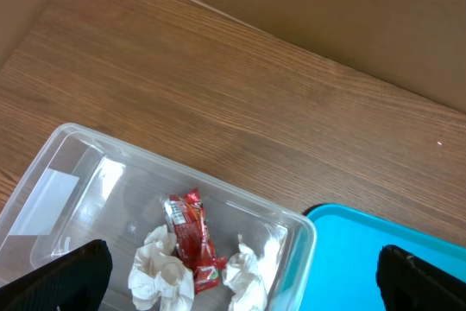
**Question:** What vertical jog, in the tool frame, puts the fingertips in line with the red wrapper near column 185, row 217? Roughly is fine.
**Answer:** Down by 0.16 m.

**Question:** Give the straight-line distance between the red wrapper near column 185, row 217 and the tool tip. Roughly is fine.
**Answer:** About 0.28 m.

